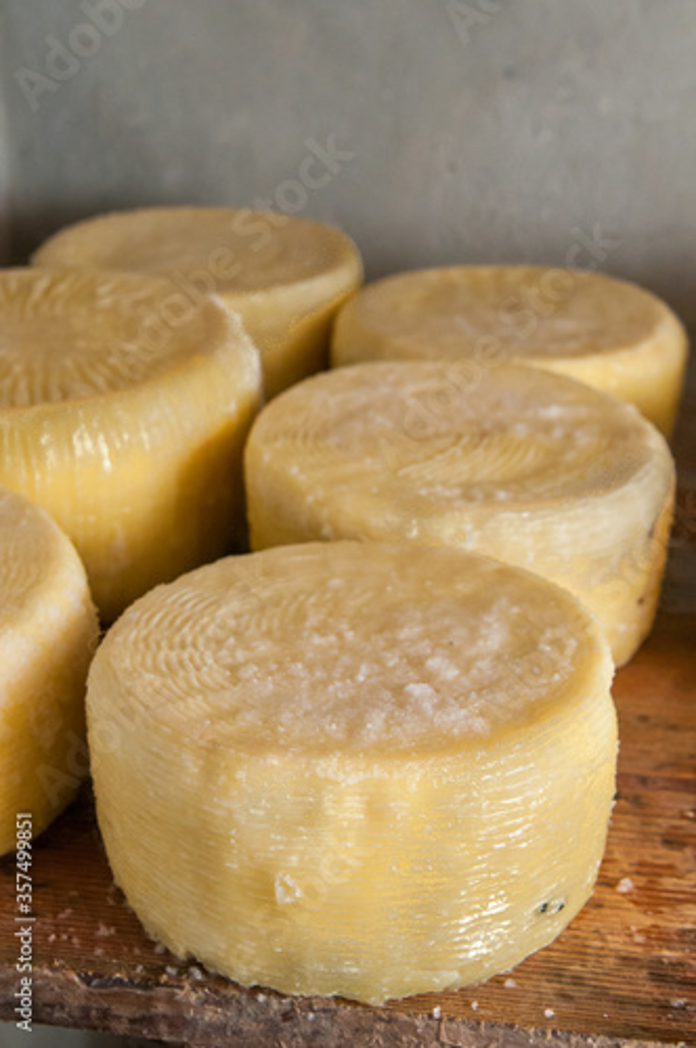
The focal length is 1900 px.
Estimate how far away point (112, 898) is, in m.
0.792
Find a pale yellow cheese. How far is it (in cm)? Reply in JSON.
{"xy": [353, 766], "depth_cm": 69.9}
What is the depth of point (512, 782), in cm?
71.8
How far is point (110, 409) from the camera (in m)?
0.913
